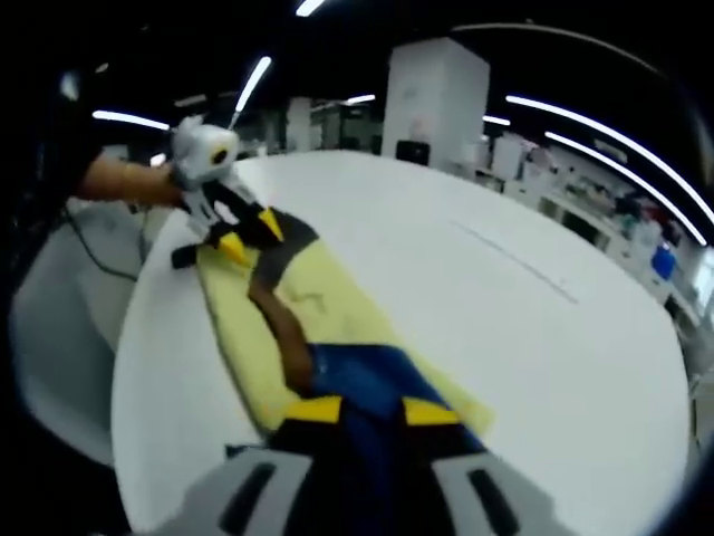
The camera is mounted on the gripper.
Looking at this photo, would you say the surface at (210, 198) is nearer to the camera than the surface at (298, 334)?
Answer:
no
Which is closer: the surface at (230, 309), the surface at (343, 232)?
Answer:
surface at (230, 309)
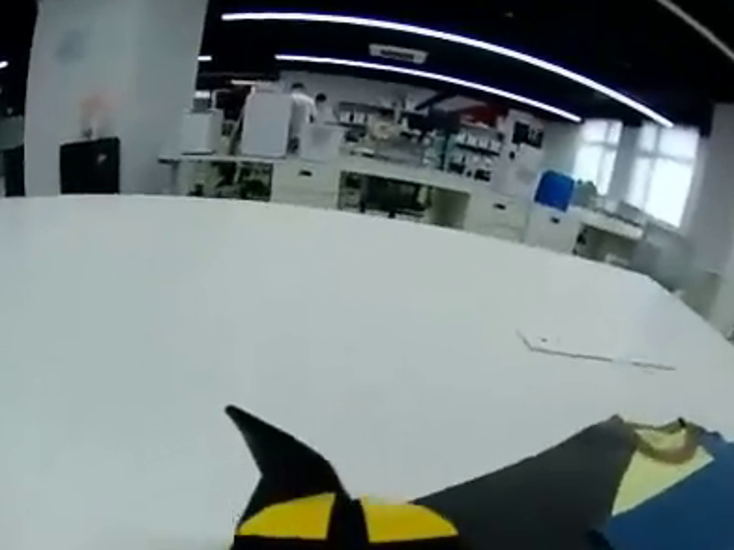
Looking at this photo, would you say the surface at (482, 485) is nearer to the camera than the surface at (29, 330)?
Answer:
yes
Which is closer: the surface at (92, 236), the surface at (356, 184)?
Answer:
surface at (92, 236)
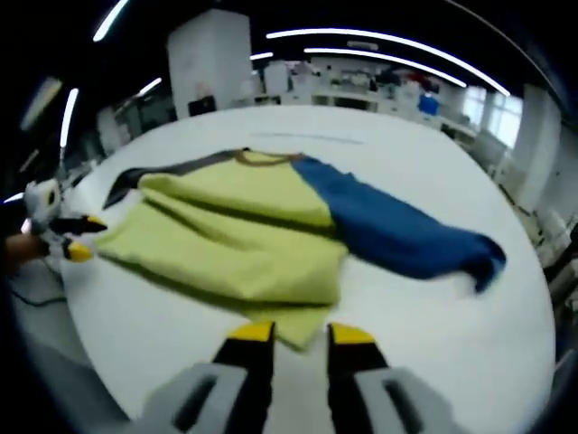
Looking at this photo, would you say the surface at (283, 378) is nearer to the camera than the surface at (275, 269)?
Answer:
yes
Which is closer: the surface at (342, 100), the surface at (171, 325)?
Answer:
surface at (171, 325)
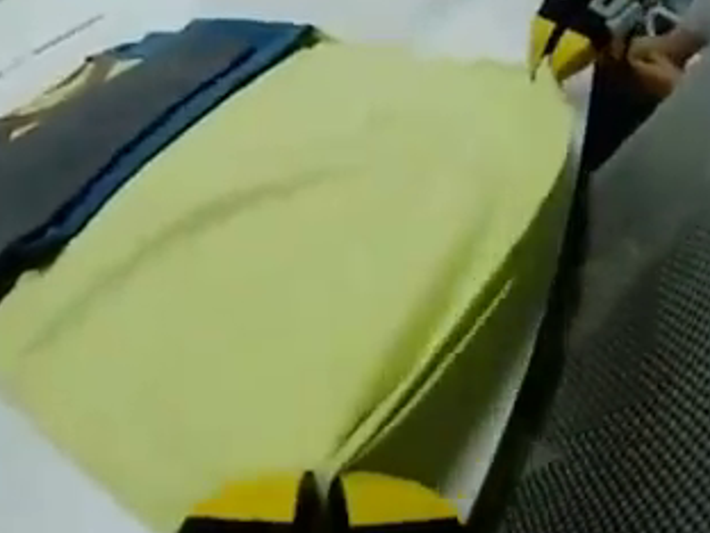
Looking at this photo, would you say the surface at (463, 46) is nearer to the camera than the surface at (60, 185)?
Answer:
no
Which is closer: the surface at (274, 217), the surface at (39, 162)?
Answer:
surface at (274, 217)
